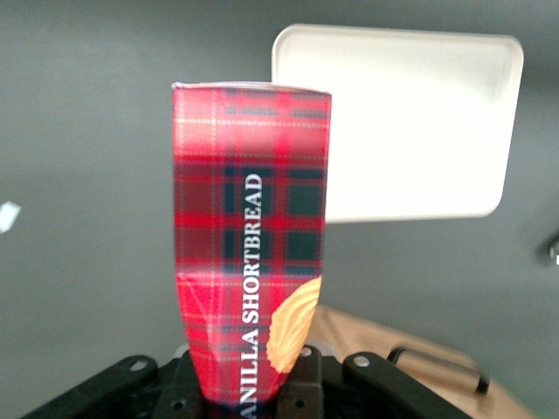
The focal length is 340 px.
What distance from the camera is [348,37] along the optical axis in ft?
1.501

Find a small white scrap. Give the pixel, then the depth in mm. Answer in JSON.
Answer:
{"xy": [10, 215], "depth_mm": 442}

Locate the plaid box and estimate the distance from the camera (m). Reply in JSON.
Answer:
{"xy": [249, 244], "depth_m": 0.092}

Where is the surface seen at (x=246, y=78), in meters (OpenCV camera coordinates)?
(-0.047, -0.180, 0.451)

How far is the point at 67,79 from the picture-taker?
415mm

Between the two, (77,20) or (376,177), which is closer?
(77,20)

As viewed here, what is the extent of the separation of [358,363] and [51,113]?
1.562 ft

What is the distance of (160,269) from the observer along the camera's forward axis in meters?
0.495

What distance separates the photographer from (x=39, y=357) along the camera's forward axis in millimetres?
497

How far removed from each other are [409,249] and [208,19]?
45.0cm

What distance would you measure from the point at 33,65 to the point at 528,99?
0.696 meters

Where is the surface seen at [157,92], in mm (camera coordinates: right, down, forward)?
(-161, -158, 436)

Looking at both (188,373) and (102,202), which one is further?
(102,202)

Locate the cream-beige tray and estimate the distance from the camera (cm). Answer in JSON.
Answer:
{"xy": [410, 121], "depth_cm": 50.3}

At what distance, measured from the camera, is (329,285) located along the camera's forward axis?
0.550 meters

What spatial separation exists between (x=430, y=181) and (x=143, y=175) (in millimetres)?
427

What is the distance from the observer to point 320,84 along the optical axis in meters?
0.468

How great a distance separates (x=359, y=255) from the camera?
1.791ft

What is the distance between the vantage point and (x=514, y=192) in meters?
0.566
